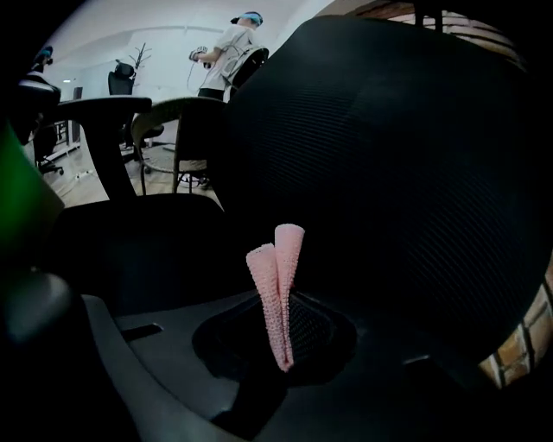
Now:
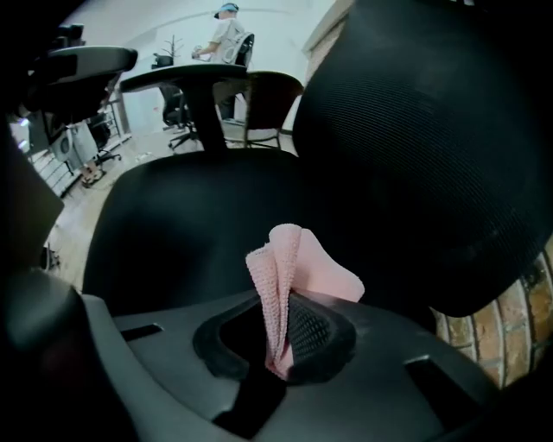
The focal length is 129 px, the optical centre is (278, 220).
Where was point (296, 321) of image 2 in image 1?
on the gripper
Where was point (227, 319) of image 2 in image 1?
on the gripper
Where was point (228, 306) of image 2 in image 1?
on the gripper
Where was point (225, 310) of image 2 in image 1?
on the gripper
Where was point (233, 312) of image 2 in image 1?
on the gripper
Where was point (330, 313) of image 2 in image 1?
on the gripper
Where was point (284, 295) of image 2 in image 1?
on the gripper
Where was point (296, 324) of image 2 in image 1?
on the gripper
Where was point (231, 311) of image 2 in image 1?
on the gripper
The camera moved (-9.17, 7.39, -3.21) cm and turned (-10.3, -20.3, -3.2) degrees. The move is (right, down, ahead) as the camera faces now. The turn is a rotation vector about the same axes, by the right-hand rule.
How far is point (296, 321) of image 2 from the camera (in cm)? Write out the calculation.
In image 1: it moves with the camera, so can't triangulate
Estimated depth: about 8.1 cm
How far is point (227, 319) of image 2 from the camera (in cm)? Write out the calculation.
In image 1: it moves with the camera, so can't triangulate
Estimated depth: about 5.8 cm
